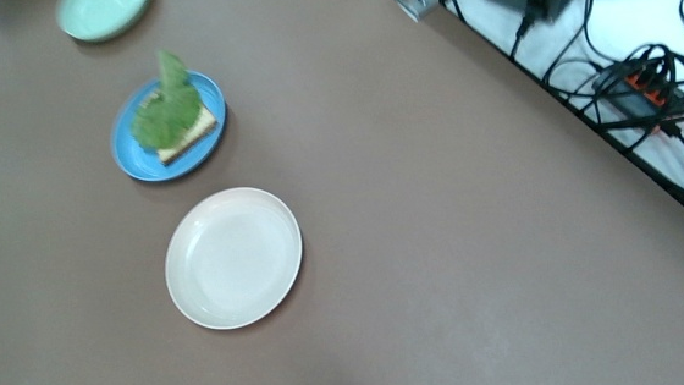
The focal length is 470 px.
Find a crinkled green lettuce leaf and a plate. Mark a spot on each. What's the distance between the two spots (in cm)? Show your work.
Crinkled green lettuce leaf: pixel (164, 119), depth ≈ 73.3 cm
Plate: pixel (235, 249), depth ≈ 65.5 cm
Gap across the image ≈ 23.8 cm
Depth gap = 73.3 − 65.5 = 7.8 cm
Distance = √(gap across the image² + depth gap²) = √(23.8² + 7.8²) = 25.0 cm
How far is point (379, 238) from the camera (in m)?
0.608
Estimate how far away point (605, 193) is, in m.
0.549
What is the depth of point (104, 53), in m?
0.885
